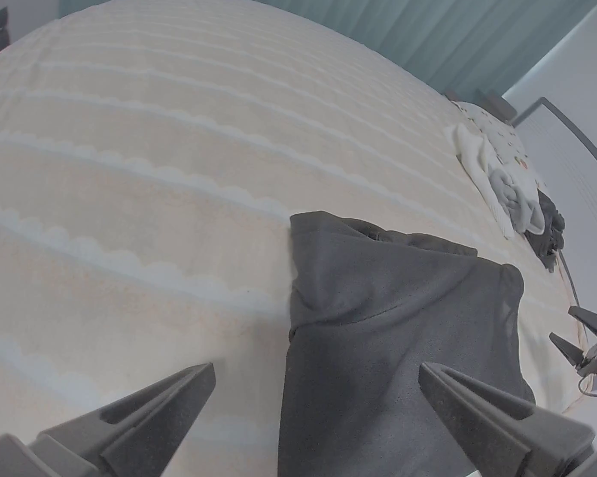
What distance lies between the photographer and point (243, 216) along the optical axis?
0.542 ft

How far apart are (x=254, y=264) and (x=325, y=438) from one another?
11.6 cm

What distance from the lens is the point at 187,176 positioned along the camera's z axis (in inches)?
6.51

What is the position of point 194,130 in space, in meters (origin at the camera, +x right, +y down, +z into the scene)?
(-0.099, -0.104, 0.193)

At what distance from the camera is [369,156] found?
0.902ft

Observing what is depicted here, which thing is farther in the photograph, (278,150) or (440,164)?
(440,164)

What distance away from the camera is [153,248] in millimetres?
130

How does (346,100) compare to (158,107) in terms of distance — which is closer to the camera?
(158,107)

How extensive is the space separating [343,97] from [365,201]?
0.243 m

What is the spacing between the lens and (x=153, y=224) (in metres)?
0.138

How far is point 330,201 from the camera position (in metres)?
0.206

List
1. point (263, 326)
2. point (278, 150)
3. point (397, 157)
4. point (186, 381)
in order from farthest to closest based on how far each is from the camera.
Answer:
point (397, 157)
point (278, 150)
point (263, 326)
point (186, 381)

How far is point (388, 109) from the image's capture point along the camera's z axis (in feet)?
1.352

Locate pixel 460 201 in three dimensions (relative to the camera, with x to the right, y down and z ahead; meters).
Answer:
(0.278, -0.069, 0.327)

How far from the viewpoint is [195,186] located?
0.537 ft

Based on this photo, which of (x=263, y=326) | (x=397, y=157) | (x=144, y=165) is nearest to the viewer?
(x=263, y=326)

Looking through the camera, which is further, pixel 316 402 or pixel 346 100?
pixel 346 100

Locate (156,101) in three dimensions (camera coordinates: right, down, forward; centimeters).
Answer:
(-15.2, -14.8, 19.7)

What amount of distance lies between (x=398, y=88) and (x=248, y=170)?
650 mm

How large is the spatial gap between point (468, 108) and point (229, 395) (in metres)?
1.475

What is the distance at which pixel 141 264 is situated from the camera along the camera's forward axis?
0.122m

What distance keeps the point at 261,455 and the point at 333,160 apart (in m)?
0.263

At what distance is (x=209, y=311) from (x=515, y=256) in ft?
1.824
